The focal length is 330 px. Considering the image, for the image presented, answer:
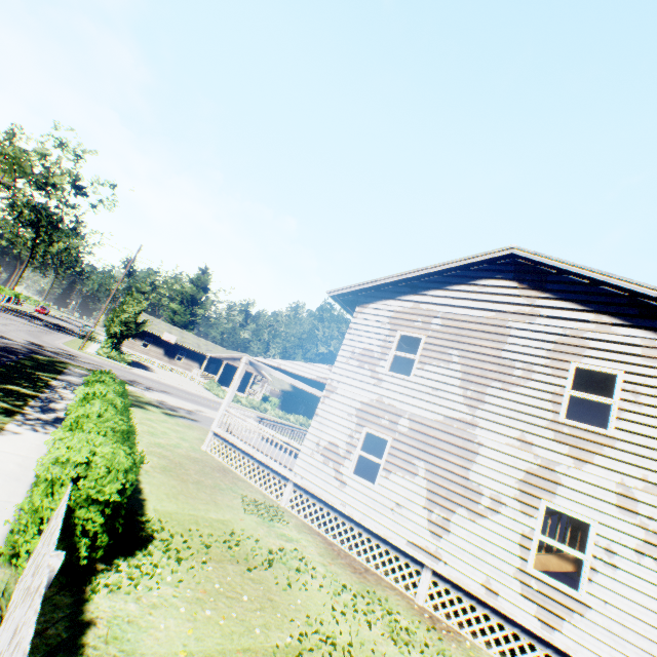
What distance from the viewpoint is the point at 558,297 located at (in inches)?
368

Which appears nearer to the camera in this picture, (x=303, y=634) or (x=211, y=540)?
(x=303, y=634)

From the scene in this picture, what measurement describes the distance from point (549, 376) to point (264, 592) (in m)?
8.37

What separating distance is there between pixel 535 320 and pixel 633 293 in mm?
2222

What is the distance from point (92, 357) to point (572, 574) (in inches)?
1446

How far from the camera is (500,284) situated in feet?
34.1

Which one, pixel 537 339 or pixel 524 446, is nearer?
pixel 524 446

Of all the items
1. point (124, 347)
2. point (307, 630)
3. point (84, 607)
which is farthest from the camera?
point (124, 347)

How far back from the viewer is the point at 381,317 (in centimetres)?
1227

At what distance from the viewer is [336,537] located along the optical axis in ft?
34.2

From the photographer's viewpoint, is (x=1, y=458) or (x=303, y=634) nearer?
(x=303, y=634)

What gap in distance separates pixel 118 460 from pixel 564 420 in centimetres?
957

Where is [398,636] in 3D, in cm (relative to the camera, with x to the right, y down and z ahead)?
(139, 611, 651)

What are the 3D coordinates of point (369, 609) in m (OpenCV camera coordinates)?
(0.86, 5.95, 6.96)

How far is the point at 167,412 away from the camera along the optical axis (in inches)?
762

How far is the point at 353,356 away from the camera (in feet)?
40.1

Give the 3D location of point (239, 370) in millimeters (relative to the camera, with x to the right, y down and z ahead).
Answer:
(-4116, 1927, 15227)

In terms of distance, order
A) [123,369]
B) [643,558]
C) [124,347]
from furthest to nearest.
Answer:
[124,347] > [123,369] > [643,558]

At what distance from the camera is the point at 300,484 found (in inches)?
439

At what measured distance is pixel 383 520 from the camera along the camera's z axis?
9422 millimetres

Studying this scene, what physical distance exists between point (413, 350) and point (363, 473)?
251 inches

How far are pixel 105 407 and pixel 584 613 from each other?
11.1 meters

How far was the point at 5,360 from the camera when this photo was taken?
16000 mm
